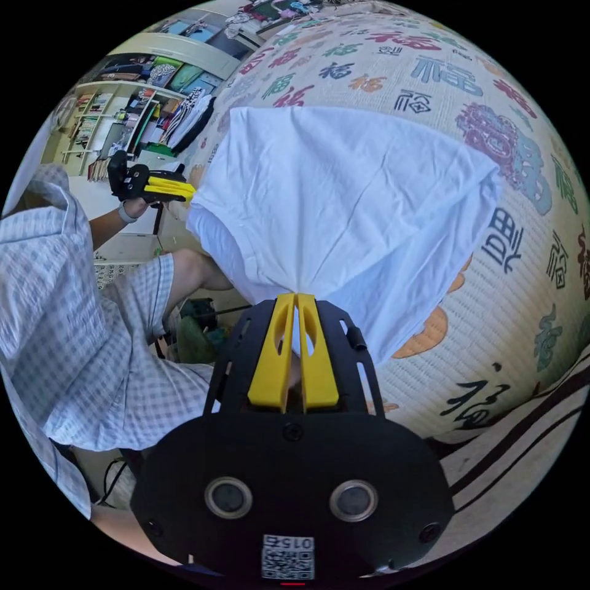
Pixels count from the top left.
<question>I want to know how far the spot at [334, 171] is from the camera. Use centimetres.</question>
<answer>18.4 cm</answer>
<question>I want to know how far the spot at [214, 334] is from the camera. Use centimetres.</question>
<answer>97.6 cm</answer>
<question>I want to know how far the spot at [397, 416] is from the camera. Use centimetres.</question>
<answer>18.5 cm</answer>
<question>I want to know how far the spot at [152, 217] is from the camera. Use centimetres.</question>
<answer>189.8 cm</answer>
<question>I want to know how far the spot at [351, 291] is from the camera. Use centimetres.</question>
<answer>19.6 cm</answer>
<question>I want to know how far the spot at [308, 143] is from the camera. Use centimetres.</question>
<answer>19.6 cm</answer>
